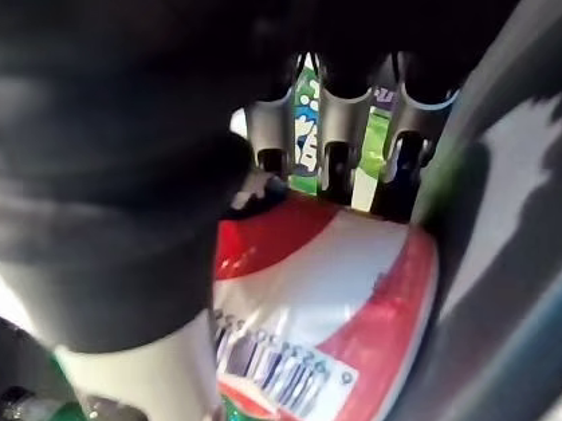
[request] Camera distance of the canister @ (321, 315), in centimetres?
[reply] 8.4
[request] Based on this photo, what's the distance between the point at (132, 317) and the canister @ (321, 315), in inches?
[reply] 1.5
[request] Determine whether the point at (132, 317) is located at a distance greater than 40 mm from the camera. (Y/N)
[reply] Y
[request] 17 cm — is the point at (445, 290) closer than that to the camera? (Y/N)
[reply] Y
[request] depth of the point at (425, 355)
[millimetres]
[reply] 80
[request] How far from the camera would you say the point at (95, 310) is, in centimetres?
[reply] 5.9
